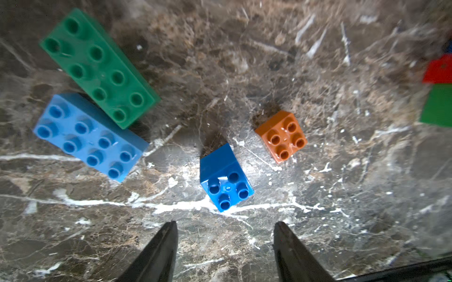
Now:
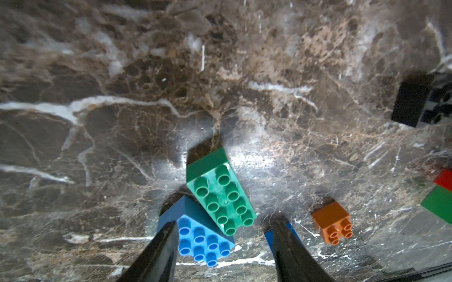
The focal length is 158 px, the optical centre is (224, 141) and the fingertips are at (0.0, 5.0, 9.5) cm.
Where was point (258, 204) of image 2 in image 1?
[174, 111]
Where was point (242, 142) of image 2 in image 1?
[121, 16]
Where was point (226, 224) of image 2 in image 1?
[107, 101]
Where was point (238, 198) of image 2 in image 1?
[104, 57]
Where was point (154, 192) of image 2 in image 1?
[40, 88]
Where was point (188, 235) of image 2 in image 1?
[61, 118]
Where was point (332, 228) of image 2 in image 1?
[272, 132]
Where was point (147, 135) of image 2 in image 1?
out of view
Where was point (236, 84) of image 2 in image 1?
out of view
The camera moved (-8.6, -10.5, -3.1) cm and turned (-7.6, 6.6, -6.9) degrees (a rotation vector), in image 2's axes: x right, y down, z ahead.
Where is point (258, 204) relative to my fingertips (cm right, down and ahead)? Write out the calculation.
Match in image 1: (174, 111)
Lens distortion: small
Corrected for the turn = (174, 111) rotated by (7.6, -6.6, 6.9) degrees = (156, 79)
Disparity in y = 79 - 204 = -125 px
Pixels from centre = 79 - 141 = -62 px
Depth = (focal length × move down - pixels from centre × move ahead) / disparity = (158 × (-10.5) - (-62) × (-3.1)) / (-125) = (-1659 - 192.2) / (-125) = -1851.2 / (-125) = 14.8 cm
Right of the camera ≈ 3.2 cm
Down from the camera ≈ 5.5 cm
Offset = (right, down, depth) - fingertips = (3.2, 5.5, 14.8) - (0.0, 5.0, 9.5) = (3.2, 0.5, 5.3) cm
Between the fingers? no
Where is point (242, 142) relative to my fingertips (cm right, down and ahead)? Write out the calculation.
Match in image 1: (121, 16)
Lens distortion: small
Corrected for the turn = (121, 16) rotated by (7.6, -6.6, 6.9) degrees = (97, -53)
Disparity in y = -53 - 142 = -195 px
Pixels from centre = -53 - 141 = -194 px
Depth = (focal length × move down - pixels from centre × move ahead) / disparity = (158 × (-10.5) - (-194) × (-3.1)) / (-195) = (-1659 - 601.4) / (-195) = -2260.4 / (-195) = 11.6 cm
Right of the camera = (x - centre x) × depth / focal length = (242 - 224) × 11.6 / 158 = 1.3 cm
Down from the camera = (y - centre y) × depth / focal length = (142 - 141) × 11.6 / 158 = 0.1 cm
Offset = (right, down, depth) - fingertips = (1.3, 0.1, 11.6) - (0.0, 5.0, 9.5) = (1.3, -4.9, 2.1) cm
Between the fingers? no
